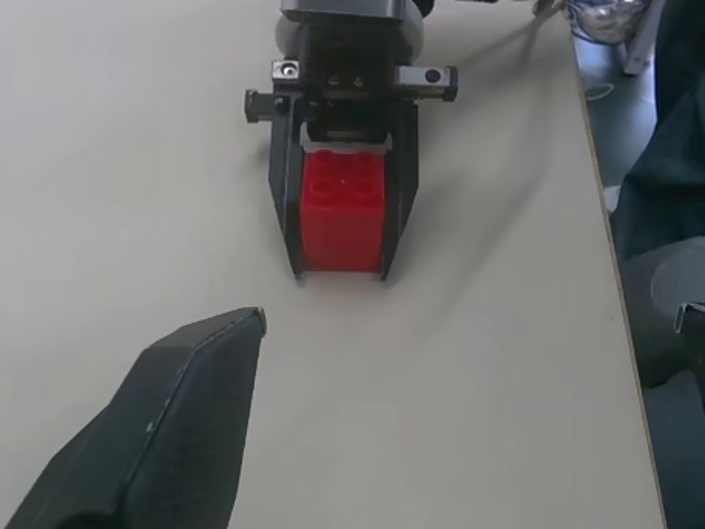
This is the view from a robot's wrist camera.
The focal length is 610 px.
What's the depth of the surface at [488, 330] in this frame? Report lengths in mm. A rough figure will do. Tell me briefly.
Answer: 225 millimetres from the camera.
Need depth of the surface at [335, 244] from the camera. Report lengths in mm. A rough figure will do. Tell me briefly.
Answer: The depth is 232 millimetres.
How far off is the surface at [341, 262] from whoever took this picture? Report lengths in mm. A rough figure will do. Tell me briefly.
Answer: Roughly 240 millimetres from the viewpoint.
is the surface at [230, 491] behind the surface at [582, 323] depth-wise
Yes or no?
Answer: No
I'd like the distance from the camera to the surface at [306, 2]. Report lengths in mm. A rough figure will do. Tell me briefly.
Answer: 200 millimetres.
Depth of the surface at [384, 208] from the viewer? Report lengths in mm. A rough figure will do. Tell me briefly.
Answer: Around 227 millimetres.
